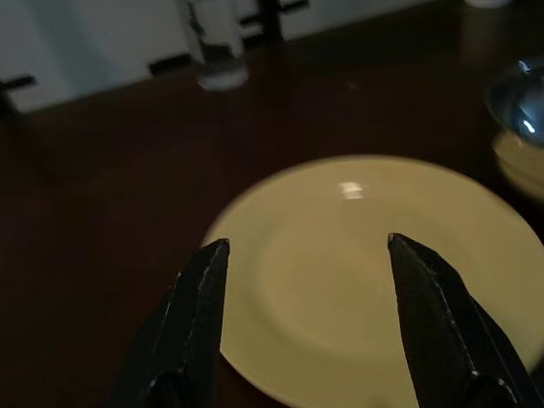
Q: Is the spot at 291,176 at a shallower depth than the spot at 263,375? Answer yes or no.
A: no
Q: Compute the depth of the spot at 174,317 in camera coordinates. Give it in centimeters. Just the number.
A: 7.6
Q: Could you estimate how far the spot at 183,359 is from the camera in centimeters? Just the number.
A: 6.7
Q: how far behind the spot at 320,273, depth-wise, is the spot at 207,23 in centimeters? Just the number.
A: 23.4
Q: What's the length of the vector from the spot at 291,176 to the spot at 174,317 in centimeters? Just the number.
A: 24.6
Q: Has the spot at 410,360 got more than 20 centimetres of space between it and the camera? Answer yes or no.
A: no
